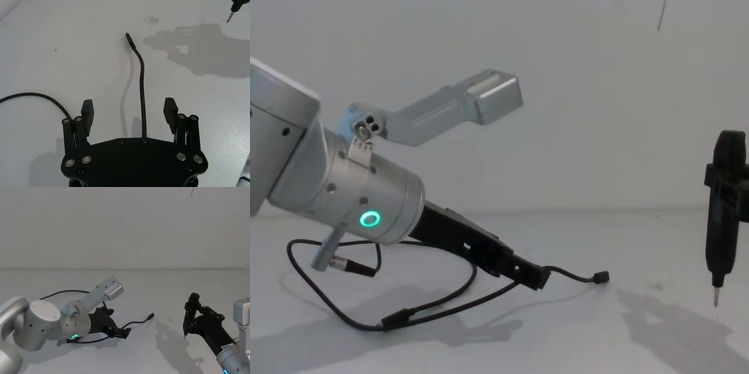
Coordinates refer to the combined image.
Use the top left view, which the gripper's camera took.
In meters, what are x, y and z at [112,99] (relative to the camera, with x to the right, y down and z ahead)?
(-0.019, 0.009, 0.250)

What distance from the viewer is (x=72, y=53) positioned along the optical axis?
0.936ft

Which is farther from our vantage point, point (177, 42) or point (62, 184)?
point (177, 42)

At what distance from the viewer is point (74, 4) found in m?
0.349

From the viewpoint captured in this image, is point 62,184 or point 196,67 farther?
point 196,67

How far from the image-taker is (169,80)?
26.2cm

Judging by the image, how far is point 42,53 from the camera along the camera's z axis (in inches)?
11.28

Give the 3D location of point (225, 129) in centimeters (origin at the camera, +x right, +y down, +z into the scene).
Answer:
(14.5, 5.2, 22.8)

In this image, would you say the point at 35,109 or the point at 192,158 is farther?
the point at 35,109

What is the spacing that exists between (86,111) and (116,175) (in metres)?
0.077

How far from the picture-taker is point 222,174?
202 mm

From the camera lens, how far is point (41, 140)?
23.8cm

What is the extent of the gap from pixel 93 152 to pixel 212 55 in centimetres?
28.0

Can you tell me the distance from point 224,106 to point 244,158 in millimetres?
74

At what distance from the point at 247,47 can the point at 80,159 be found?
35.5 cm

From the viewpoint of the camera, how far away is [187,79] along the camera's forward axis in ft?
0.868

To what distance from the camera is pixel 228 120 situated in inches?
9.22
